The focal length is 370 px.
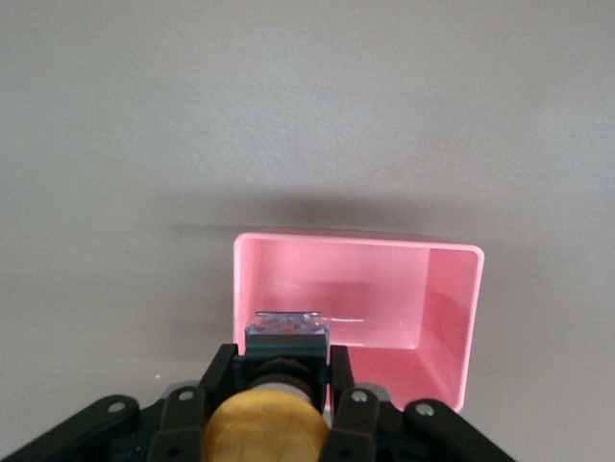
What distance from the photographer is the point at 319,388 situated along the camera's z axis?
13.9 centimetres

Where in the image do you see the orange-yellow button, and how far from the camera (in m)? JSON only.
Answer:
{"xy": [264, 429], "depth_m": 0.104}

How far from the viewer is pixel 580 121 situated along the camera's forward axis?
10.76 inches

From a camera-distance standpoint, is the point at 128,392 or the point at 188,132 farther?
the point at 128,392

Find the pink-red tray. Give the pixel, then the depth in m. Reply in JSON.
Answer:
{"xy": [384, 289], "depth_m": 0.292}

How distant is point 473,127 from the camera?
0.273 meters

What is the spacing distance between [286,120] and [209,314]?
161 mm

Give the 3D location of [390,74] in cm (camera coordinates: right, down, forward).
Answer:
(5.8, -11.3, 26.6)

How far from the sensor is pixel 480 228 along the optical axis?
287 millimetres

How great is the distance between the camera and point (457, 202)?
0.283 m

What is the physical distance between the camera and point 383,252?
0.287 m

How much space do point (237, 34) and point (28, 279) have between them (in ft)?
0.809

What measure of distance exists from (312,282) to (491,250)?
0.142m

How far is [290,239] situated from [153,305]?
14.6 cm

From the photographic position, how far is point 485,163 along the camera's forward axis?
0.278m

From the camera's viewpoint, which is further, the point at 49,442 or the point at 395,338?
the point at 395,338

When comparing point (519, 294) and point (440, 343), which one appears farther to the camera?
point (519, 294)

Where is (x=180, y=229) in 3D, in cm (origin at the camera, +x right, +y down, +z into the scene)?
(-9.9, -0.2, 28.4)

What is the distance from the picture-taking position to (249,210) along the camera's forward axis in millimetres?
282
